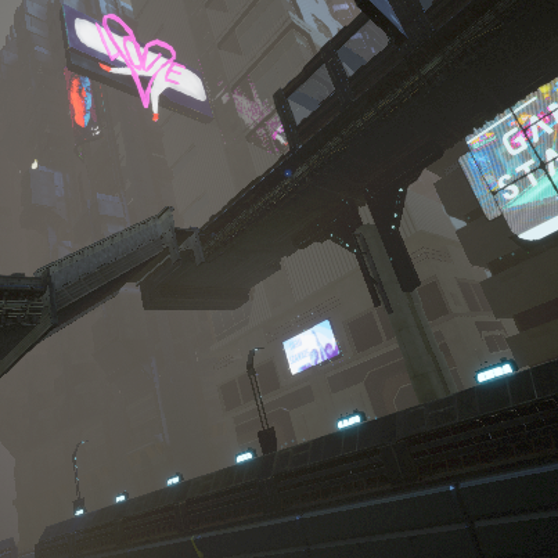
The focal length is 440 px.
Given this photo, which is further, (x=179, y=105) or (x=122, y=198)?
(x=122, y=198)

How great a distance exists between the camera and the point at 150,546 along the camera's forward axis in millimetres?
21471

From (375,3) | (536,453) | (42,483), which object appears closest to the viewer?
(536,453)

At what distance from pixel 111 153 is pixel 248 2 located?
27476 mm

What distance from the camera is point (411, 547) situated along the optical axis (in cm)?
1234

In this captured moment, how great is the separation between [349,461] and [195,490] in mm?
8983

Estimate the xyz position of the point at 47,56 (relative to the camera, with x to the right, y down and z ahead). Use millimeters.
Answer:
(-37528, -36688, 75143)

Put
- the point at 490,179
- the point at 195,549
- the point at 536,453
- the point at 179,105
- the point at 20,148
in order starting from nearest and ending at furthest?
the point at 536,453, the point at 195,549, the point at 490,179, the point at 179,105, the point at 20,148

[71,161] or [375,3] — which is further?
[71,161]

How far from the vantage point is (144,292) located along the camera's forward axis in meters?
23.6

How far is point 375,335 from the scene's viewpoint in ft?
102

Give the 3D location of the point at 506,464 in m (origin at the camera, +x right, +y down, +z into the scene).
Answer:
(5.87, 4.76, 11.08)

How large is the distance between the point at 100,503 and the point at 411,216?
49.6 m

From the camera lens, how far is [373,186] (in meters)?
18.2

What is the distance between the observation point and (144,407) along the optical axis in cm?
5022

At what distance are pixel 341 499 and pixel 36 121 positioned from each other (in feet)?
247

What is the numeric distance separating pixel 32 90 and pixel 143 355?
166ft

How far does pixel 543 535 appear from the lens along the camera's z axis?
1005 cm

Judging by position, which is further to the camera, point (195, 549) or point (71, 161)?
point (71, 161)

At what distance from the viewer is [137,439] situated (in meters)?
50.8

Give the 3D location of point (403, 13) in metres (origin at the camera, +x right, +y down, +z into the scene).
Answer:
(4.15, -8.80, 14.09)

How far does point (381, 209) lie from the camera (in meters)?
17.8

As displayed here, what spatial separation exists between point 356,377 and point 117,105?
50111mm
